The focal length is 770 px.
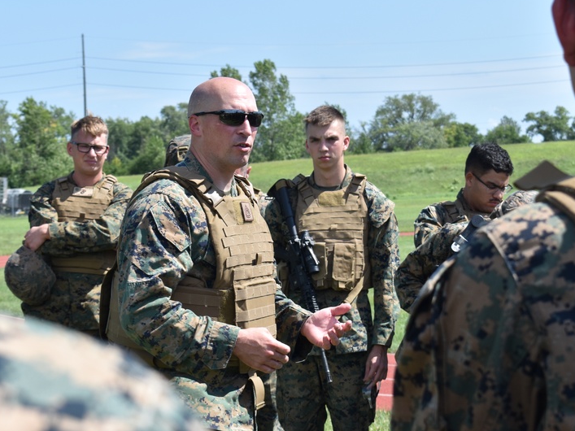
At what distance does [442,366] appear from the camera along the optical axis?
176 cm

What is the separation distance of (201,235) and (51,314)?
3.32 m

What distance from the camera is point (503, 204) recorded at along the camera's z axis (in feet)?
17.6

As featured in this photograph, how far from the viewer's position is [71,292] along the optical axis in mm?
6554

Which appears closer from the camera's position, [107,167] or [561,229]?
[561,229]

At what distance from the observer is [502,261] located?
168cm

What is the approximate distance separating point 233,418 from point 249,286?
0.65 m

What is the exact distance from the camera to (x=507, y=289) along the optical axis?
1669 millimetres

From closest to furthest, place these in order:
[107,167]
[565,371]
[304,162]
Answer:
1. [565,371]
2. [304,162]
3. [107,167]

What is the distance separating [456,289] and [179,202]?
2.16m

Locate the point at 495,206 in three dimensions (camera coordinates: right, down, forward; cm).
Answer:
(154, -7, 569)

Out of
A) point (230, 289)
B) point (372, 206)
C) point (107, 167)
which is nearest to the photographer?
point (230, 289)

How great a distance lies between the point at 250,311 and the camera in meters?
3.86

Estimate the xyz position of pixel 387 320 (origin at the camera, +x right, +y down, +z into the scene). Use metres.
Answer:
(0.74, 0.78, 5.70)

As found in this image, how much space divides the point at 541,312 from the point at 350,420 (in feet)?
13.6

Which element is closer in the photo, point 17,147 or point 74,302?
point 74,302

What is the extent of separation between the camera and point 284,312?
4248 millimetres

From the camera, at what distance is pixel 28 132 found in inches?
2932

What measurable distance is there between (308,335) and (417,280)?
5.32 feet

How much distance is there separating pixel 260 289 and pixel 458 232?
1801 mm

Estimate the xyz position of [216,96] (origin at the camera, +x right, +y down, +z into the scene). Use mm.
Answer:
(-385, -647, 4175)

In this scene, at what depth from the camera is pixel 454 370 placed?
5.66 feet

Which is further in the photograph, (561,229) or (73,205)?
(73,205)
